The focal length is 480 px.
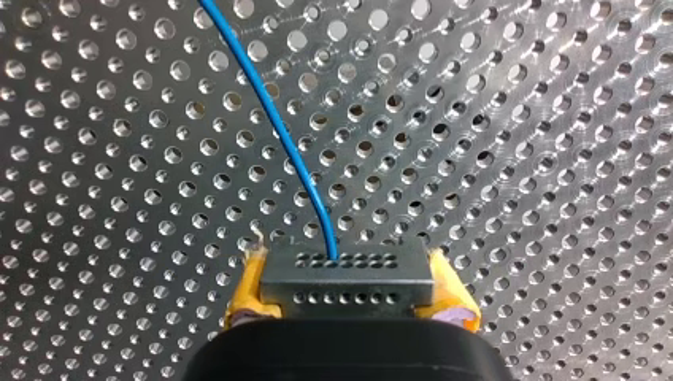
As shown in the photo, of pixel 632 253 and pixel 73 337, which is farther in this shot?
pixel 73 337

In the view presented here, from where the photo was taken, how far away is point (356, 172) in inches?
10.24

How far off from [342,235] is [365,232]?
0.046ft

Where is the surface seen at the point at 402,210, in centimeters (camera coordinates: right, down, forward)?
(3.6, 0.4, 26.7)

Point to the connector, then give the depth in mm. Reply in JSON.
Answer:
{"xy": [346, 275], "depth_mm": 112}

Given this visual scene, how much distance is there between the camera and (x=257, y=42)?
0.757ft

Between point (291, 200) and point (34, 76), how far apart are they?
0.14 metres

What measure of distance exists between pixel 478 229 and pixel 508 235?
19 mm

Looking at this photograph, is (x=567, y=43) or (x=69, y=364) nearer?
(x=567, y=43)

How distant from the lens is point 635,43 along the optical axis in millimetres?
228

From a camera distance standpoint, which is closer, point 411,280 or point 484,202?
point 411,280

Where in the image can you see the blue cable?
[281, 132]

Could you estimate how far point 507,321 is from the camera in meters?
0.30

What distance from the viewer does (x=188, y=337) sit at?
0.31 m

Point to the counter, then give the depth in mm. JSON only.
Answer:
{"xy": [557, 159], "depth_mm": 253}

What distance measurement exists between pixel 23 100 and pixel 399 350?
0.829 ft

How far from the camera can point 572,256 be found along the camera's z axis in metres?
0.28

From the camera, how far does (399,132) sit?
0.25 meters

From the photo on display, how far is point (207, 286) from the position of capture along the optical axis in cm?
29.0

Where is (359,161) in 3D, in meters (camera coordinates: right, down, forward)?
(0.011, -0.023, 0.255)
